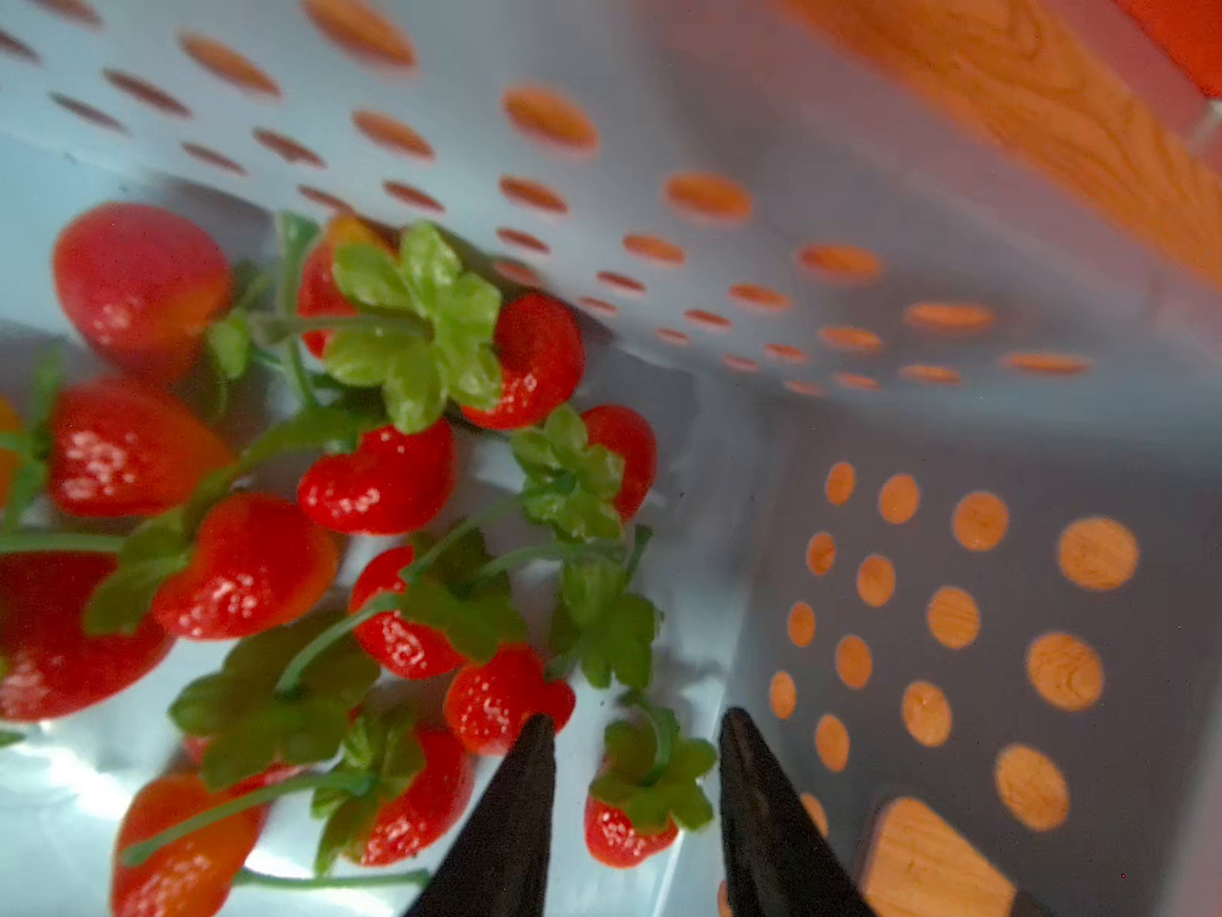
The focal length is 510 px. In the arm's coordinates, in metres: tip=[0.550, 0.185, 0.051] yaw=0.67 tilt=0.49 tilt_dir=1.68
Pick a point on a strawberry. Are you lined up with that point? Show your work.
Strawberry: pixel (623, 838)
Where the gripper would land: (624, 696)
Error right in the picture ~ 0.000 m
Error up in the picture ~ -0.026 m
Picture right, in the arm's axes = (cos(yaw), sin(yaw)) = (cos(0.67), sin(0.67)) = (0.784, 0.621)
Picture up, in the arm's axes = (-sin(yaw), cos(yaw)) = (-0.621, 0.784)
Move = error right * picture right + error up * picture up = 0.000 * (0.784, 0.621) + (-0.026) * (-0.621, 0.784) = (0.016, -0.020) m
Goal = tip + move = (0.550, 0.185) + (0.016, -0.020) = (0.566, 0.165) m
Distance to move = sqrt(0.016**2 + (-0.020)**2) = 0.026 m
Lined up (within 0.02 m)? 0.026 >= 0.02, so no
